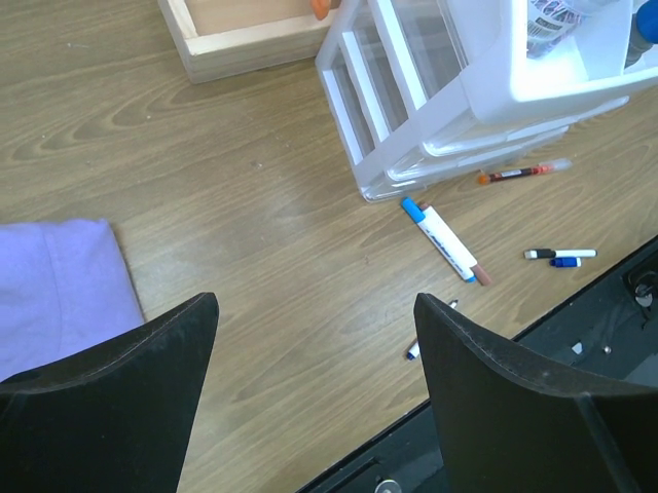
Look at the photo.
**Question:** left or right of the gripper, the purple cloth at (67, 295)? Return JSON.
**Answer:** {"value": "left"}

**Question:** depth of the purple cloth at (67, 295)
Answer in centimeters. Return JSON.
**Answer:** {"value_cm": 31.3}

